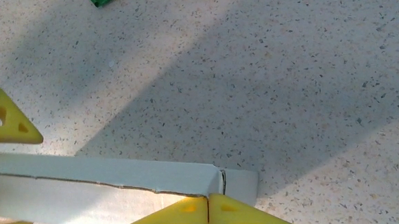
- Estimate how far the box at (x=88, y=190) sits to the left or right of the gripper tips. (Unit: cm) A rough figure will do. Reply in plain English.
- Relative to the jaws, the side-to-side position of the box at (x=88, y=190) is 5 centimetres to the left.
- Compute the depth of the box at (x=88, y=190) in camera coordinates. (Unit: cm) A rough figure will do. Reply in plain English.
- Seen from the camera, the box at (x=88, y=190) lies at a depth of 11 centimetres.
